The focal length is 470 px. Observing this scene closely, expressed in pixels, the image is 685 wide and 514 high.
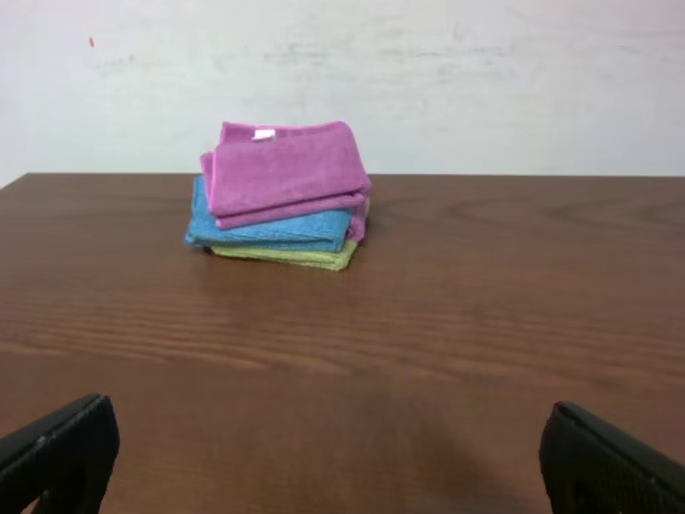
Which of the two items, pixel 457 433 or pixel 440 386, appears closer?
pixel 457 433

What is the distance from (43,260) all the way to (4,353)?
14.3 centimetres

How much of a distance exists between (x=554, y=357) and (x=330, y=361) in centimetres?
15.9

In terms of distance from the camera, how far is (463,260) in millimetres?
441

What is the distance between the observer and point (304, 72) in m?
0.59

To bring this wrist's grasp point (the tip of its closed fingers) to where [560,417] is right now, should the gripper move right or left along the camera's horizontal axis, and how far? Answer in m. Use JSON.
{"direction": "right", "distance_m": 0.046}

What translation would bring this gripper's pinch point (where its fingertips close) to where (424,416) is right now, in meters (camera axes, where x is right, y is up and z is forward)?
(0.056, -0.066, 0.198)

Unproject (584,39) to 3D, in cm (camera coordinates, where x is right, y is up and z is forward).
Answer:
(27.8, 25.1, 54.0)

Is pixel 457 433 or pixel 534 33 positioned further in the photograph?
pixel 534 33

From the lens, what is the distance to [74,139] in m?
0.67

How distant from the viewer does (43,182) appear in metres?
0.66

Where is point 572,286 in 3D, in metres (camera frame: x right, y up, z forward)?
(0.197, -0.025, 0.402)

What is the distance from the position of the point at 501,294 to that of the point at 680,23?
39.9cm

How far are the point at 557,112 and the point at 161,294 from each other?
1.669ft

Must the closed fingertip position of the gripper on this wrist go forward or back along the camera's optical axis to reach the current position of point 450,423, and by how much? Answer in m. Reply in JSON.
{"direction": "forward", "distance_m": 0.194}

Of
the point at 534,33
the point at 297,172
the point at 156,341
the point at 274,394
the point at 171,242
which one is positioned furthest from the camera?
the point at 534,33

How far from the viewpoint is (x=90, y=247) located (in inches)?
19.25

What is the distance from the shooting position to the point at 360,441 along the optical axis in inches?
10.97

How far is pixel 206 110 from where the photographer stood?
630 millimetres

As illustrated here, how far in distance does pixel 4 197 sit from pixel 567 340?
0.70 meters

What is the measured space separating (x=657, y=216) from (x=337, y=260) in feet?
1.14

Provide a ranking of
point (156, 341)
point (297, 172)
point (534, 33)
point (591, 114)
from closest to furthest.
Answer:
point (156, 341) < point (297, 172) < point (534, 33) < point (591, 114)

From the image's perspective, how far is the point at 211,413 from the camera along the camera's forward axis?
300 mm

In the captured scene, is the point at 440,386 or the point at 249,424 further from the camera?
the point at 440,386

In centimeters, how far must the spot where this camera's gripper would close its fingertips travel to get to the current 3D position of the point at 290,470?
19.3

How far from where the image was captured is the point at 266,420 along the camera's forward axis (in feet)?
0.96

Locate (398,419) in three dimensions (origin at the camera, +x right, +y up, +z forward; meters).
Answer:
(0.035, -0.102, 0.292)
